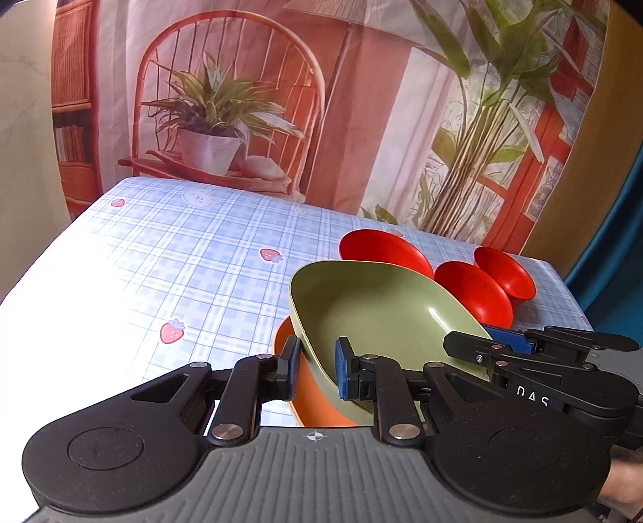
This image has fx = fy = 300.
<question>Distance from pixel (281, 160) to the blue checked tablecloth seen at (161, 262)?
1: 31.3 cm
2: 9.4 cm
3: 17.2 cm
4: 5.2 cm</question>
<answer>1</answer>
<question>Distance from pixel (356, 67) to pixel (476, 171)?
1: 28.4 cm
2: 46.6 cm</question>
<answer>1</answer>
<question>Distance from pixel (488, 252) to pixel (156, 487)?
1: 100.4 cm
2: 46.8 cm
3: 21.8 cm</question>
<answer>2</answer>
<question>Distance from pixel (231, 163) to pixel (134, 226)?
1: 25.1 cm
2: 36.1 cm
3: 51.9 cm
4: 74.6 cm</question>
<answer>1</answer>
<question>How far from the camera would you say the blue checked tablecloth seen at (161, 262) is?
1: 58.3 cm
2: 31.5 cm
3: 107.9 cm
4: 199.8 cm</question>
<answer>2</answer>
<question>What's the distance to pixel (356, 67) from the camera position?
1: 174.8 cm
2: 39.8 cm
3: 83.4 cm
4: 19.0 cm</question>
<answer>2</answer>
